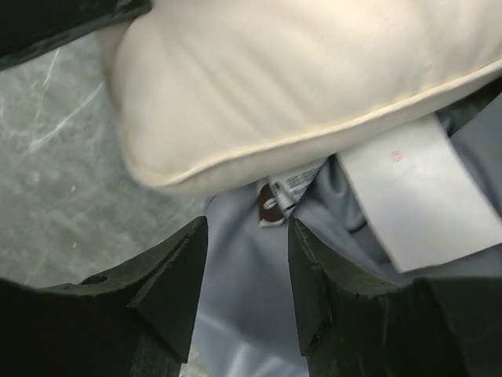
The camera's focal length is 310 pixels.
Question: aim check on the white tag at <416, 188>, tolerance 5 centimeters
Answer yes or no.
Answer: No

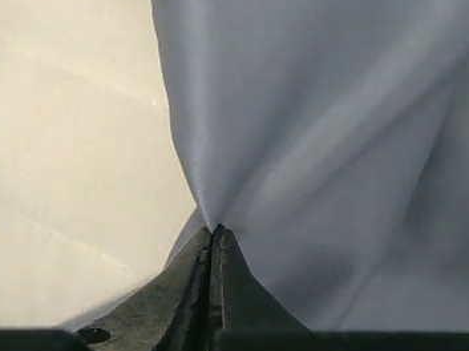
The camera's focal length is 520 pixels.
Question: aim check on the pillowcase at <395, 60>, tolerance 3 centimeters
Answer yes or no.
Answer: No

